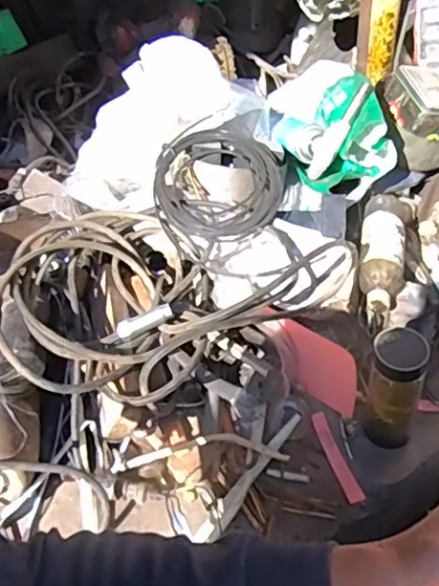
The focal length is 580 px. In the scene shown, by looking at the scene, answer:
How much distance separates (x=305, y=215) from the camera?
34.82 inches

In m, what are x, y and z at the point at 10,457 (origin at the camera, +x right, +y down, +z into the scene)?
(-0.240, 0.186, 0.701)

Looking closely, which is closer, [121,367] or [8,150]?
[121,367]

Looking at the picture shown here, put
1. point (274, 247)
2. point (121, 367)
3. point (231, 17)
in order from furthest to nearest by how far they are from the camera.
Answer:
1. point (231, 17)
2. point (274, 247)
3. point (121, 367)

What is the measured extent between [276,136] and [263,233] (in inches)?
9.35

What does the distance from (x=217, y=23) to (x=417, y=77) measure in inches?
34.00

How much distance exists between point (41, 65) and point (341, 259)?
2.868 ft

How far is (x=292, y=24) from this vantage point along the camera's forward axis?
1699mm

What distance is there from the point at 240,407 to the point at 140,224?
31.6cm

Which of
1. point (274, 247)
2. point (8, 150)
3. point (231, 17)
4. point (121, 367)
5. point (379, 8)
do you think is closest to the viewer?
point (121, 367)

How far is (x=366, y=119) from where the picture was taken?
2.756 feet

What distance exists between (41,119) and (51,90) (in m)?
0.069

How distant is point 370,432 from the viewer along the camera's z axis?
2.688ft

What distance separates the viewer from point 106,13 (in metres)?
1.288

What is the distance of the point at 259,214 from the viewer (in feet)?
2.753

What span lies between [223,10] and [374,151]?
104.7cm

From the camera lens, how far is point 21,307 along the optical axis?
2.428 feet

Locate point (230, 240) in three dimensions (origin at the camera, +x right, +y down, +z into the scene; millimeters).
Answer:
(17, -81, 850)

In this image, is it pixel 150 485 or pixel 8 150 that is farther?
pixel 8 150

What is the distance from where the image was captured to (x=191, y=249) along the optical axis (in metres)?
0.877

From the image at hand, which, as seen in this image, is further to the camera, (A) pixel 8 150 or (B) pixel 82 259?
(A) pixel 8 150

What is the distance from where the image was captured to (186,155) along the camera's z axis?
3.027ft

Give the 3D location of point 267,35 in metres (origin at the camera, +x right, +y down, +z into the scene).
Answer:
(0.148, -0.803, 1.722)
